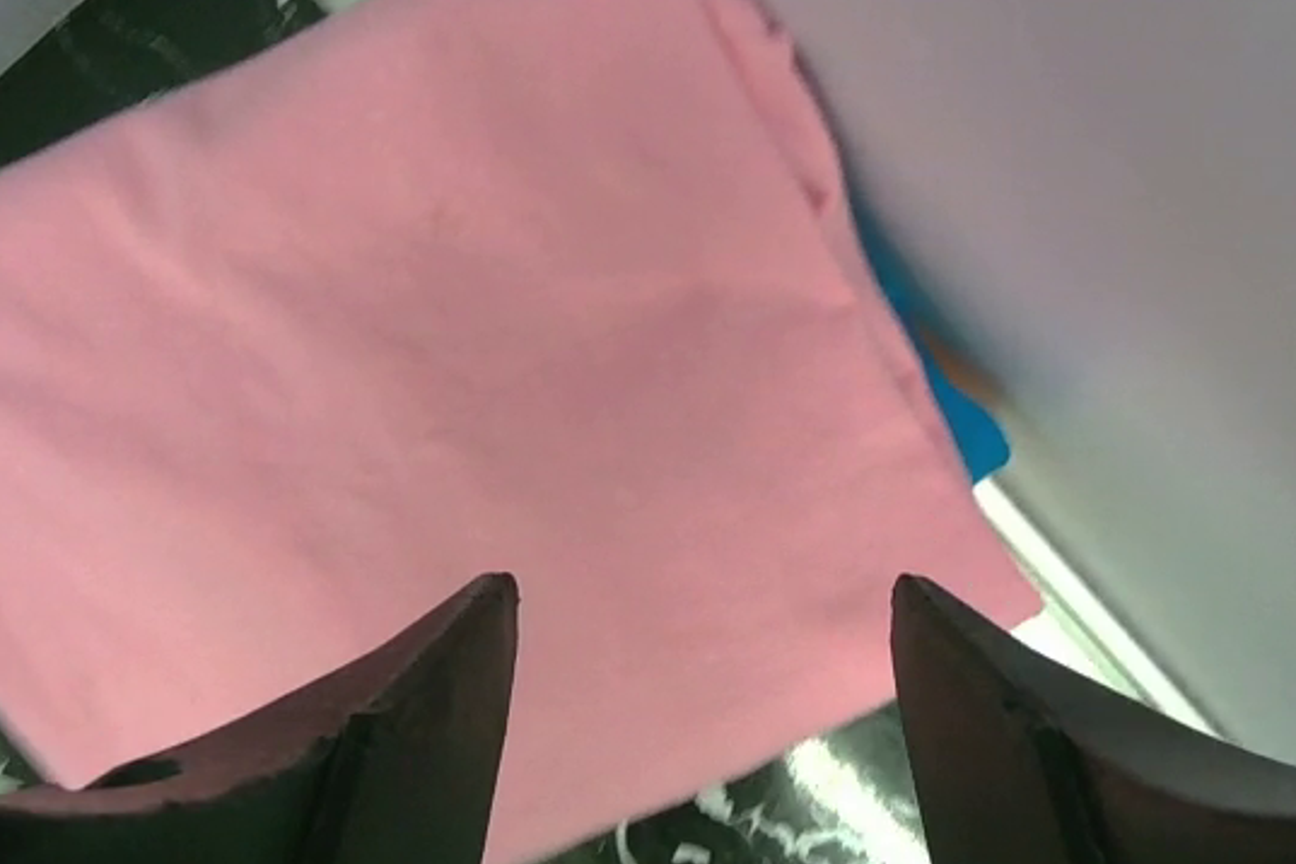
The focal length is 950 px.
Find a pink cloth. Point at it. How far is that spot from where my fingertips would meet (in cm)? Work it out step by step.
Where the fingertips would meet: at (700, 599), depth ≈ 14.9 cm
Pink cloth: at (479, 283), depth ≈ 22.9 cm
Forward = object depth − fingertip depth = 22.9 − 14.9 = 8.0 cm
Right of the fingertips ≈ -5.5 cm
Down from the fingertips ≈ -6.6 cm
Total distance = √(forward² + right² + down²) = √(8.0² + (-5.5)² + (-6.6)²) = 11.7 cm
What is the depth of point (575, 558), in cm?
24.0
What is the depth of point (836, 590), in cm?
24.2
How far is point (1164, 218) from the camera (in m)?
0.15
